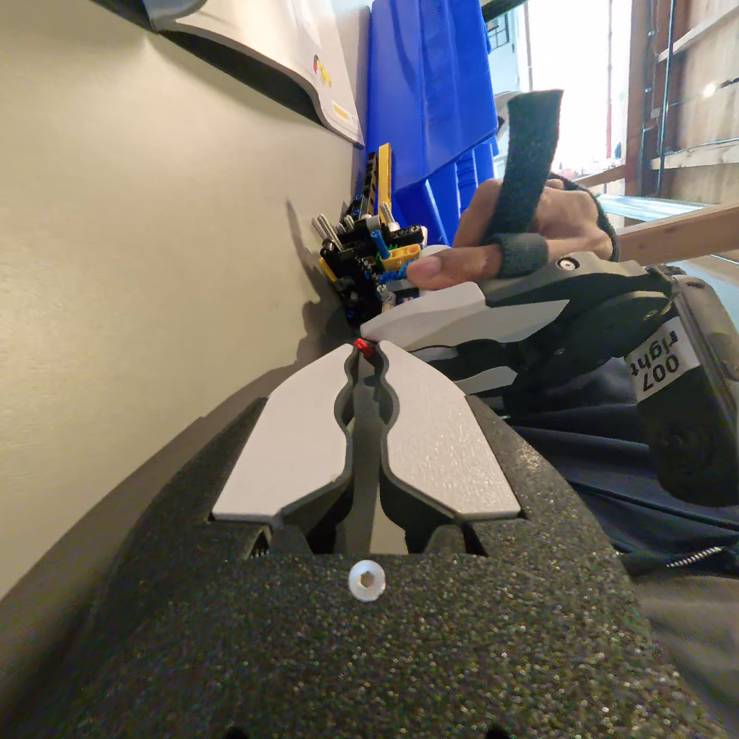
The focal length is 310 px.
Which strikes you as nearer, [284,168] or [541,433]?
[284,168]

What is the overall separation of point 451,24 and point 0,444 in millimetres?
393

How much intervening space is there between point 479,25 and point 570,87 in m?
6.375

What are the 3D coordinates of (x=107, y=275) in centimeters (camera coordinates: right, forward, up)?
(-6.9, 8.2, 2.5)

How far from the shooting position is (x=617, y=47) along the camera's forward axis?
4.120 metres

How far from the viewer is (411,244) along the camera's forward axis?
0.612ft

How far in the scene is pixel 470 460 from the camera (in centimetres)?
7.5

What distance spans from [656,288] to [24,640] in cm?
23.7

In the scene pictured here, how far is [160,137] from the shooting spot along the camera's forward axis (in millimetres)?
100

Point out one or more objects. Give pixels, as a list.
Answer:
- red-tipped black cross pin [363,346]

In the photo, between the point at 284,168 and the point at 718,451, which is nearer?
the point at 718,451

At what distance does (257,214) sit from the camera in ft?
0.451

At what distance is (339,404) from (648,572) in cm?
30.4

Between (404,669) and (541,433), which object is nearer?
(404,669)

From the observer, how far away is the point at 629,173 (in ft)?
14.834

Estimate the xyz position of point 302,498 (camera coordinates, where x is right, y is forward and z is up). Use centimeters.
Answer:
(-1.4, 6.6, -2.8)

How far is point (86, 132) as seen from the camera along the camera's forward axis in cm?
8.1

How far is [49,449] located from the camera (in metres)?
0.068
